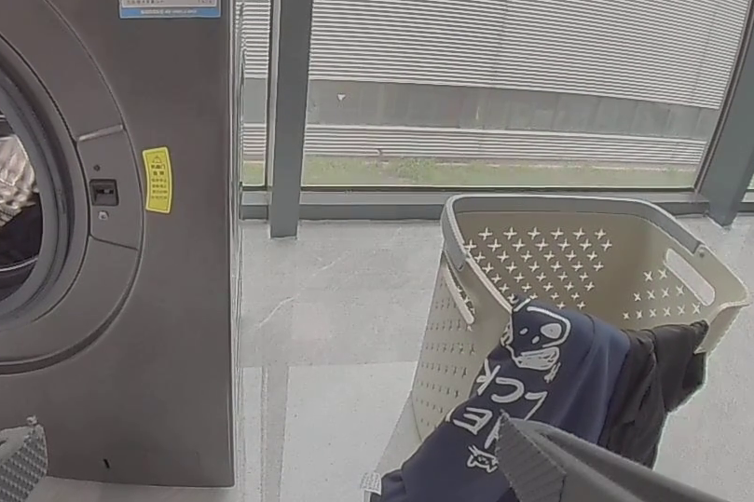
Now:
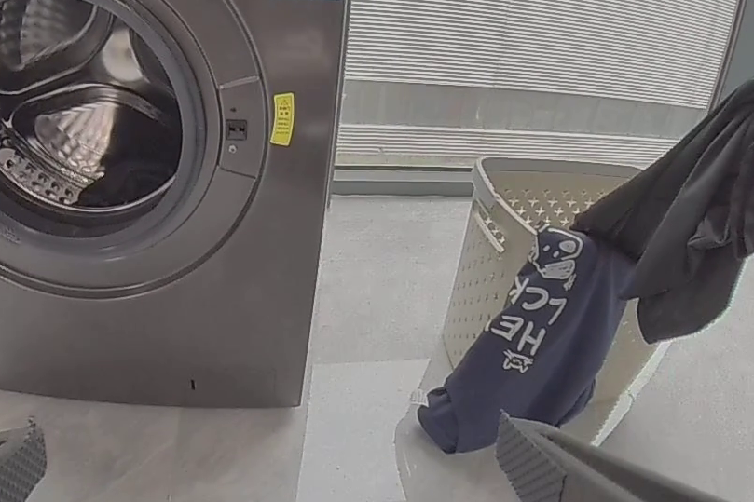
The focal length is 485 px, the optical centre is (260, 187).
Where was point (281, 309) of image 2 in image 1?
[192, 393]
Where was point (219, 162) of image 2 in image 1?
[90, 230]
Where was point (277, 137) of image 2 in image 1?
[153, 201]
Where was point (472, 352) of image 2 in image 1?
[432, 439]
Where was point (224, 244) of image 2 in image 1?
[111, 324]
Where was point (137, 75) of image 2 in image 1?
hidden
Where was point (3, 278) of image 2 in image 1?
out of view
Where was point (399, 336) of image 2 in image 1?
[361, 395]
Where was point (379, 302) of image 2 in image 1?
[342, 352]
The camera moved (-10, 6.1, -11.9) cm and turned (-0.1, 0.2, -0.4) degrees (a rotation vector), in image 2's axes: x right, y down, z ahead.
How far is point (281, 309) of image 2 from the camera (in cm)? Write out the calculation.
In image 1: (192, 393)
Lens distortion: too large to triangulate
Depth by eye ≈ 60.2 cm
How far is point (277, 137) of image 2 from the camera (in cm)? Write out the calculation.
In image 1: (153, 201)
Lens distortion: small
With the camera's turn undone = (153, 201) rotated by (0.1, -0.2, 0.4) degrees = (151, 199)
Parallax in x = 151 - 277 = -126 px
Pixels from centre = 151 - 260 = -109 px
Depth = (focal length * move right - pixels from centre * move ahead) / parallax = (485 * (-10) - (-109) * (-11.9)) / (-126) = (-4850 - 1297.1) / (-126) = -6147.1 / (-126) = 48.8 cm
